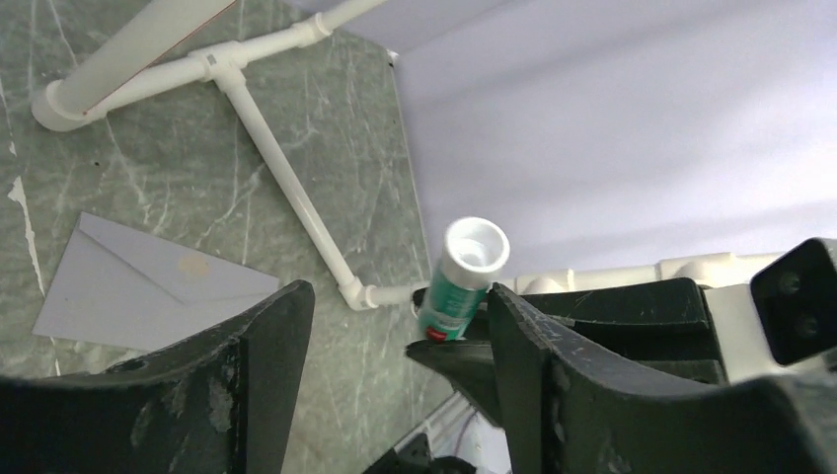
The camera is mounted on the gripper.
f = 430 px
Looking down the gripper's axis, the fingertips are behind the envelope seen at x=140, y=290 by 13.7 cm.
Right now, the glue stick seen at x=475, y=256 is 3.1 cm from the gripper tips.
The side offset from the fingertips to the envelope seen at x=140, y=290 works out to 26.4 cm to the left.
